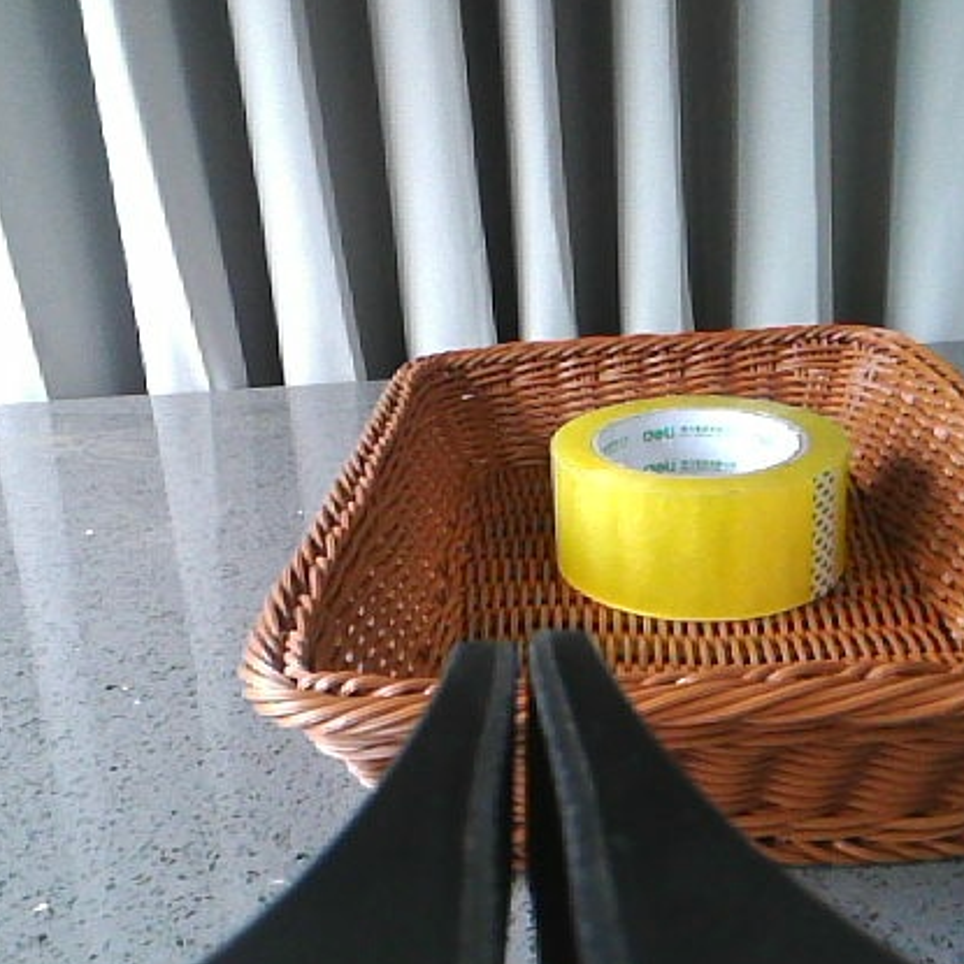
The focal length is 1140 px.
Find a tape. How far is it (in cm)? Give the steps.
Position in the image: (700, 507)
Edges: (556, 508), (844, 508)
Apparent size = 844 − 556 = 288 px
True size ≈ 10.4 cm
Distance from the camera = focal length × true size ÷ apparent size = 1140 × 10.4 ÷ 288 = 41.2 cm
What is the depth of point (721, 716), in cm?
25.4
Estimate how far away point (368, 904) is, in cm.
6.9
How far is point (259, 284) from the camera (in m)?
0.800
